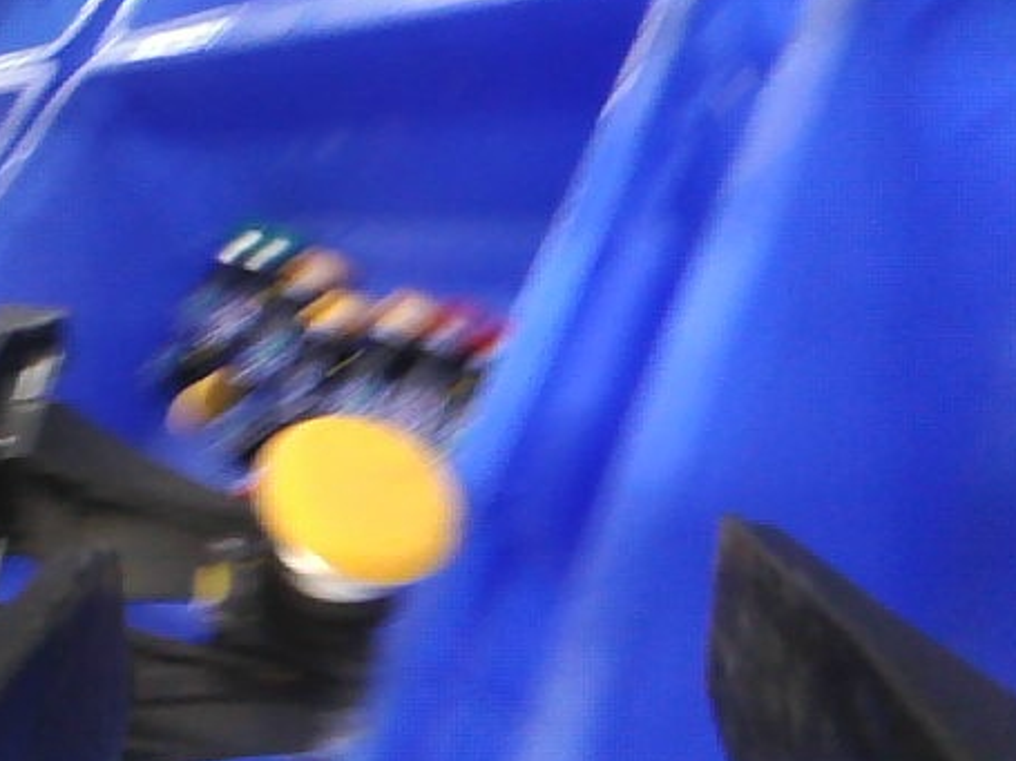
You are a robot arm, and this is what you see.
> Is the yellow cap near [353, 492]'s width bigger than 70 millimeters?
no
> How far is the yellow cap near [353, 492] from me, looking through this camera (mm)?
197
